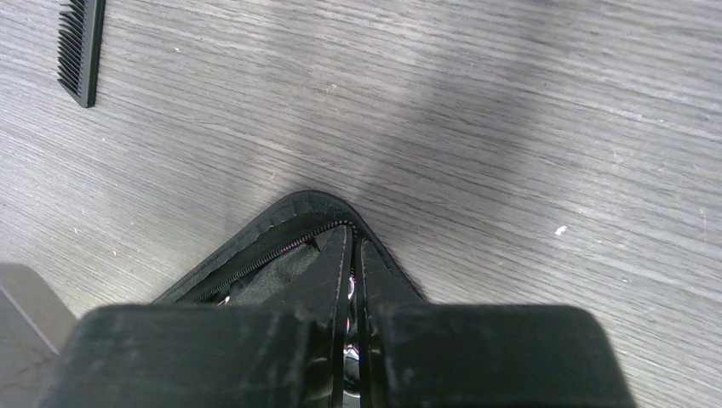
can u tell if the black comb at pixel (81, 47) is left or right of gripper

left

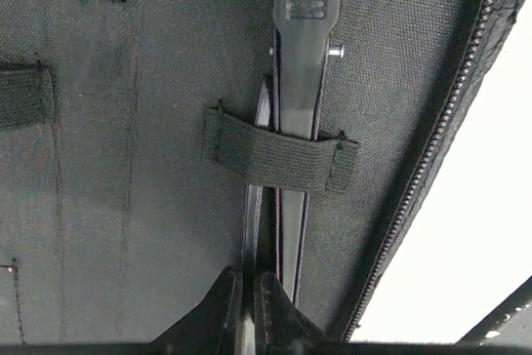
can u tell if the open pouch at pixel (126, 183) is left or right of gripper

left

